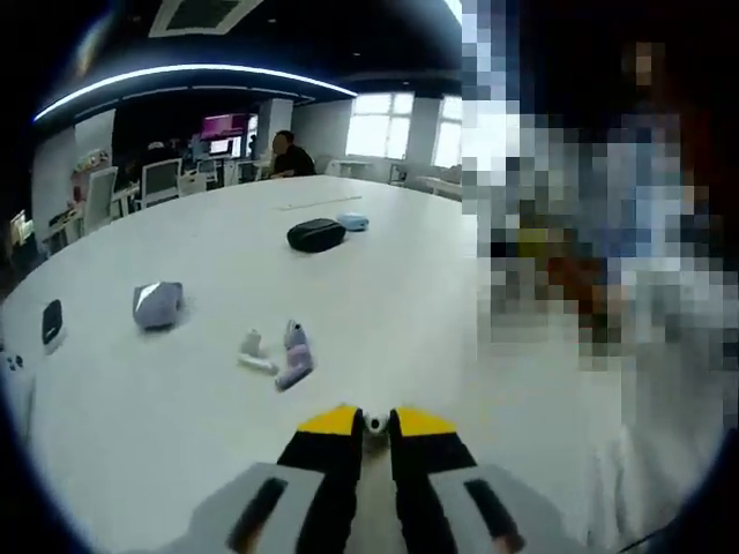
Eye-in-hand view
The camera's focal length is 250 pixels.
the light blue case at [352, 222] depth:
40 centimetres
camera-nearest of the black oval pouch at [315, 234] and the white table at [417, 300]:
The white table
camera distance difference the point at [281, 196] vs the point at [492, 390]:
48 centimetres
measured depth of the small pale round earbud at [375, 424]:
11 centimetres
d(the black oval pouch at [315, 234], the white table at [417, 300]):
16 centimetres
